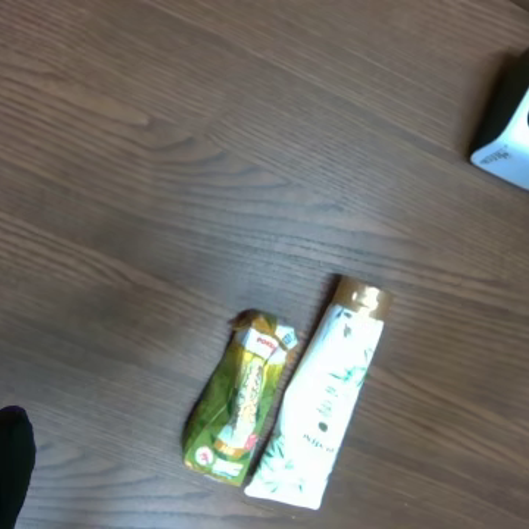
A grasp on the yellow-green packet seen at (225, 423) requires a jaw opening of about 0.054 m.
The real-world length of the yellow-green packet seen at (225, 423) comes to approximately 0.137 m.
